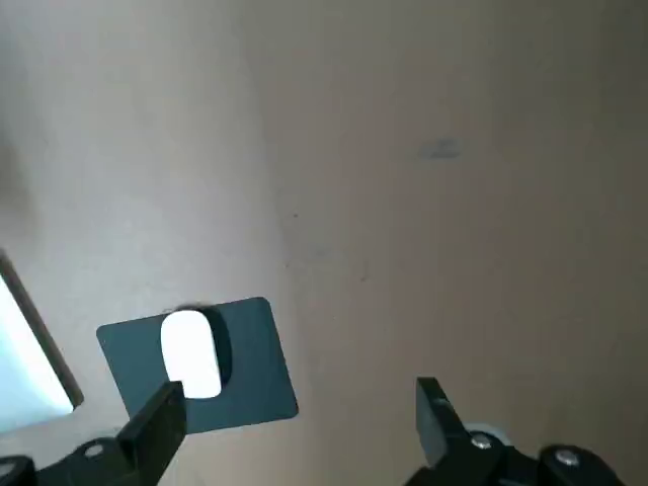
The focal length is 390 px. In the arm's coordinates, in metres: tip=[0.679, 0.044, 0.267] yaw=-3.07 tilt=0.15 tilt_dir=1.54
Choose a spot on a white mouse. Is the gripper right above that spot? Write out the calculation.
White mouse: pixel (185, 333)
Going straight down, the gripper lands at: (321, 232)
Gap right in the image ≈ -0.149 m
Gap up in the image ≈ -0.109 m
Image right, in the arm's axes = (cos(yaw), sin(yaw)) = (cos(-3.07), sin(-3.07)) = (-0.997, -0.072)
Image up, in the arm's axes = (-sin(yaw), cos(yaw)) = (0.072, -0.997)
Move = gap right × image right + gap up × image up = -0.149 × (-0.997, -0.072) + (-0.109) × (0.072, -0.997) = (0.141, 0.119) m
Goal = tip + move = (0.679, 0.044) + (0.141, 0.119) = (0.820, 0.163) m
Distance to move = √(0.141² + 0.119²) = 0.185 m
Lined up (within 0.02 m)? 0.185 ≥ 0.02, so no
